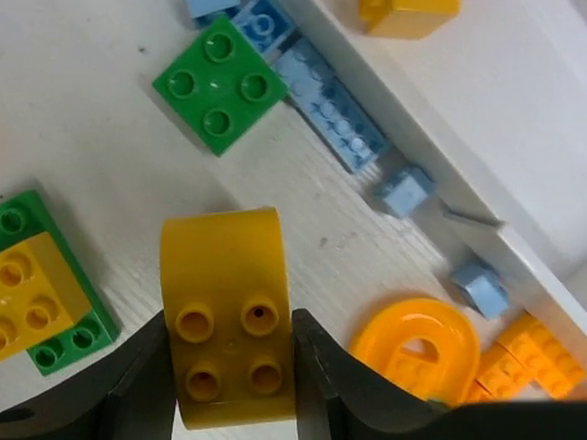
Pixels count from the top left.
Before the grasp: does the green block @ [219, 84] fit within a 4.2 cm grip aperture? Yes or no? Answer: Yes.
Across, is the yellow curved lego @ [222, 259] bigger than 6.2 cm? Yes or no? Answer: No.
real length of the yellow curved lego @ [222, 259]? Answer: ~5.6 cm.
For this image, determine the depth of the yellow curved lego @ [222, 259]. Answer: ~12.5 cm.
